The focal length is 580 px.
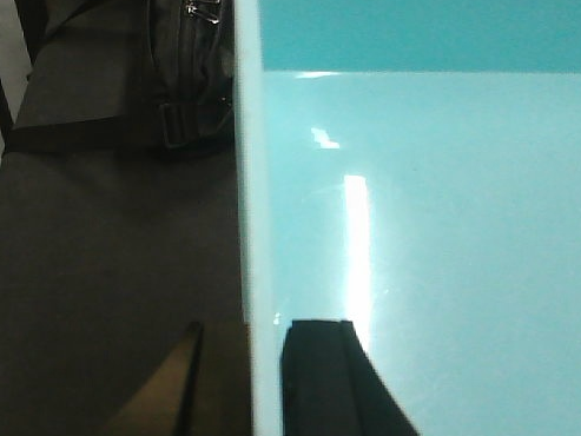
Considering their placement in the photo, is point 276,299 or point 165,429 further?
point 276,299

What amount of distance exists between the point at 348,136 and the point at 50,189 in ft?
1.77

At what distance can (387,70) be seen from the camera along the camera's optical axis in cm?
22.8

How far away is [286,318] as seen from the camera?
0.611 feet

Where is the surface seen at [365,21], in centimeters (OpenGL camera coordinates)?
(2.7, 7.0, -20.7)

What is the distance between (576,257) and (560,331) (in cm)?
2.8

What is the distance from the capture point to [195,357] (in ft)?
0.31

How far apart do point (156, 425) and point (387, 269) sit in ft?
0.45

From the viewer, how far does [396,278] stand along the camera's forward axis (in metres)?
0.20

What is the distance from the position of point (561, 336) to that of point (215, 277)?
0.44 metres

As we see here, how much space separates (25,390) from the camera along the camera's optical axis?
49.7 centimetres

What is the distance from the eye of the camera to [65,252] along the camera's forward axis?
605 millimetres

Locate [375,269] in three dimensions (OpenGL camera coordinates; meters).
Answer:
(0.029, -0.017, -0.202)

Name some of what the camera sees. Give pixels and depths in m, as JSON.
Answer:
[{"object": "blue bin", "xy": [462, 230], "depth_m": 0.210}]

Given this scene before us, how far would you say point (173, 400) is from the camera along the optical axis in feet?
0.27

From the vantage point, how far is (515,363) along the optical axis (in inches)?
7.75

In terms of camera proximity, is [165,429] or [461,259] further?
[461,259]
